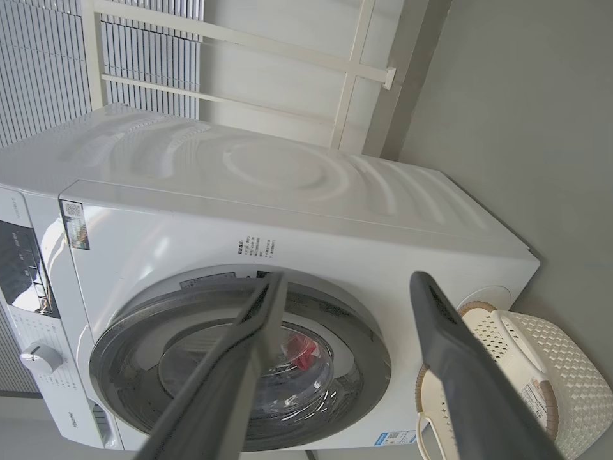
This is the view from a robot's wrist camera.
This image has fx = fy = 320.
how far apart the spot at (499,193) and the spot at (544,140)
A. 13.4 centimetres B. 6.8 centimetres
A. 13.4 centimetres

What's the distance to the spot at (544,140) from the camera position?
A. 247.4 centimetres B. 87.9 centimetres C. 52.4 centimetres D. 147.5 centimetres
C. 52.4 centimetres

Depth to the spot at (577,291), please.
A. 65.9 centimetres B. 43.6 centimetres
B. 43.6 centimetres

